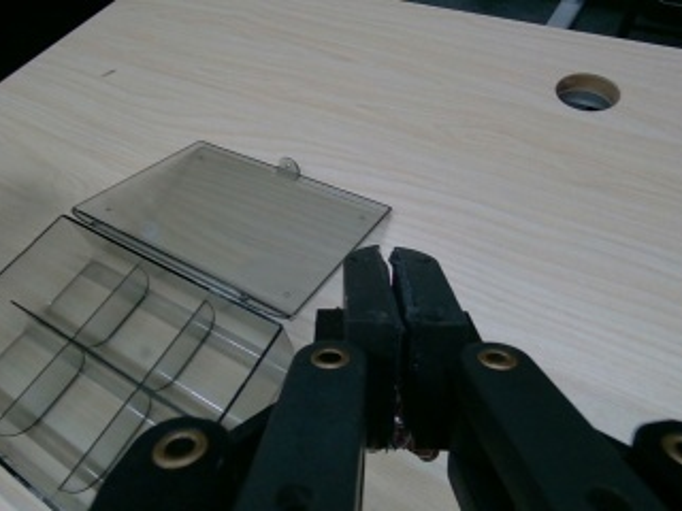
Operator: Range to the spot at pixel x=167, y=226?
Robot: In camera coordinates, the spot at pixel x=167, y=226 has a depth of 0.350 m.
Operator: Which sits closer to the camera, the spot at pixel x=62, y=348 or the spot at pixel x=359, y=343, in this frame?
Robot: Measured from the camera, the closer of the spot at pixel x=62, y=348 and the spot at pixel x=359, y=343 is the spot at pixel x=359, y=343.
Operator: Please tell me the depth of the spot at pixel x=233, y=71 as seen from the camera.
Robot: The photo places the spot at pixel x=233, y=71 at a depth of 0.452 m.
